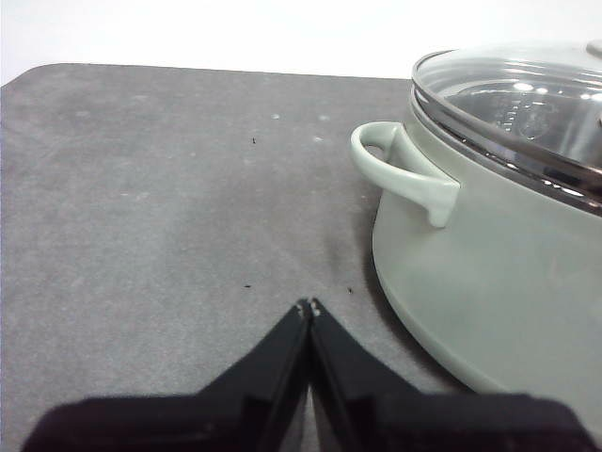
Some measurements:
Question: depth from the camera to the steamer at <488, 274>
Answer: 19cm

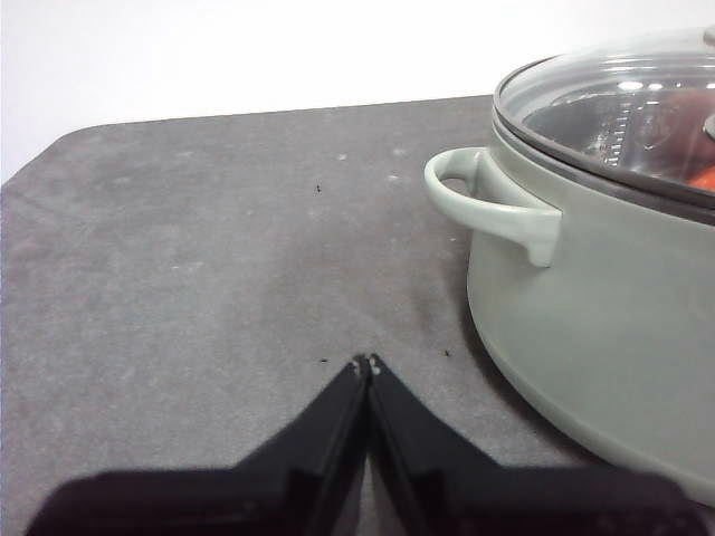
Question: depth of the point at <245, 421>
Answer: 27cm

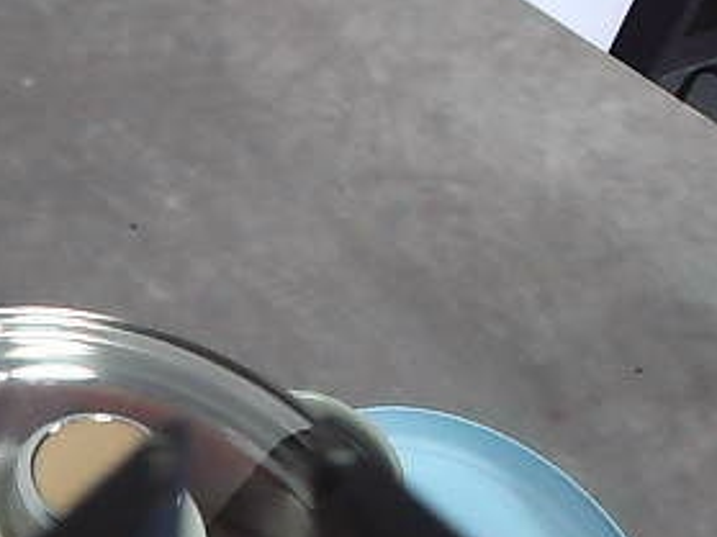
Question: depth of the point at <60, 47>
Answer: 84cm

